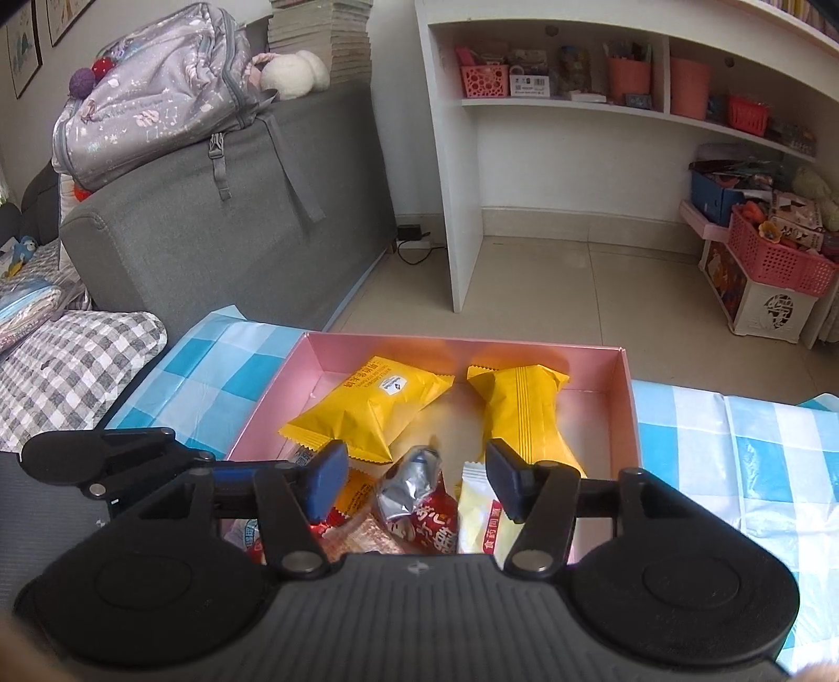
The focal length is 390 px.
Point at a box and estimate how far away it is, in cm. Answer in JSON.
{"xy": [595, 408], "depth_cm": 26.5}
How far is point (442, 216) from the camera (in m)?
1.110
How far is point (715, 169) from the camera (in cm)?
69.9
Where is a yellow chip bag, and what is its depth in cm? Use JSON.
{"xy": [371, 408], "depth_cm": 22.9}
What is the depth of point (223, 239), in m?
0.518
